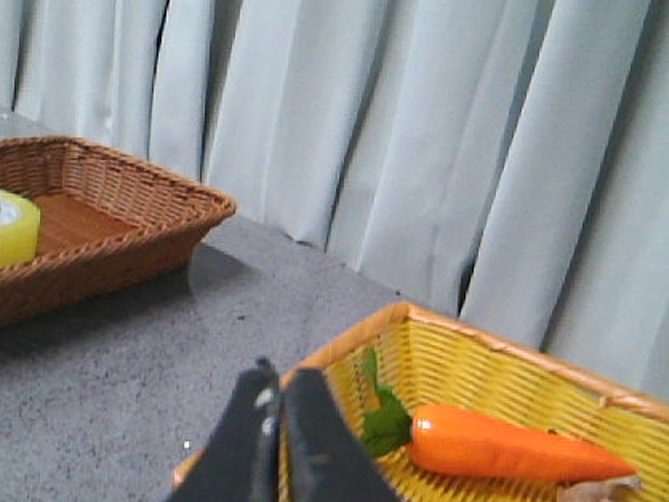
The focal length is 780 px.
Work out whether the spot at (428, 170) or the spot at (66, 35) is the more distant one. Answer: the spot at (66, 35)
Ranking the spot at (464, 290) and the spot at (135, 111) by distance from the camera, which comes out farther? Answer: the spot at (135, 111)
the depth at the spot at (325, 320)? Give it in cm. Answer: 68.1 centimetres
